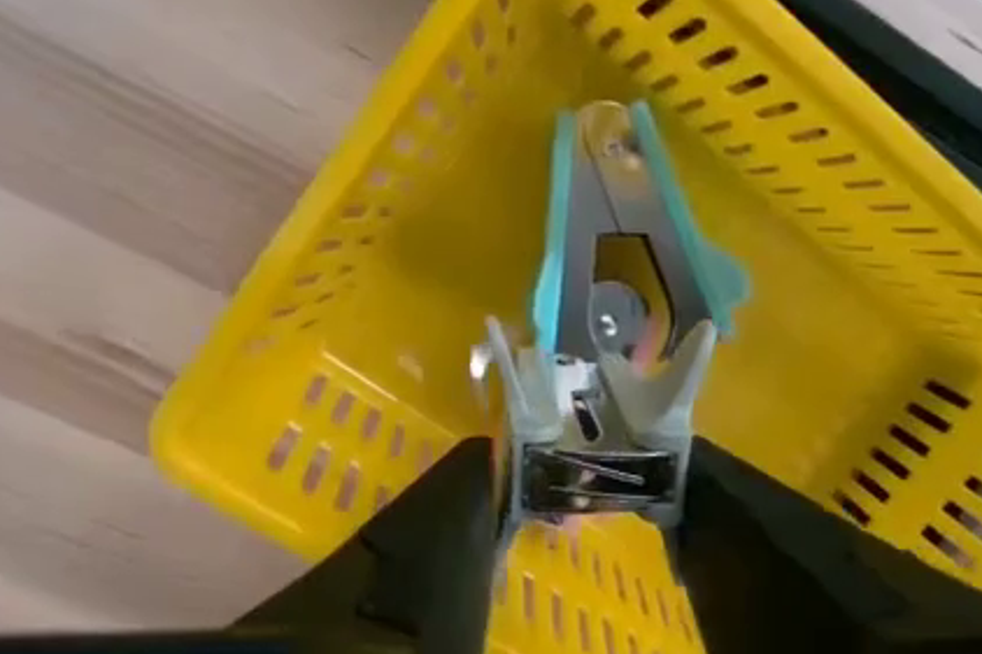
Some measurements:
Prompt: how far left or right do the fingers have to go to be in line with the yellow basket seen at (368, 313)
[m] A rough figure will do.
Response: Approximately 0.05 m to the left.

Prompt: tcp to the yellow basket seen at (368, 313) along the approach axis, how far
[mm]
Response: Looks like 66 mm.

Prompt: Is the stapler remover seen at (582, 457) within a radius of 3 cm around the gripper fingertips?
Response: yes

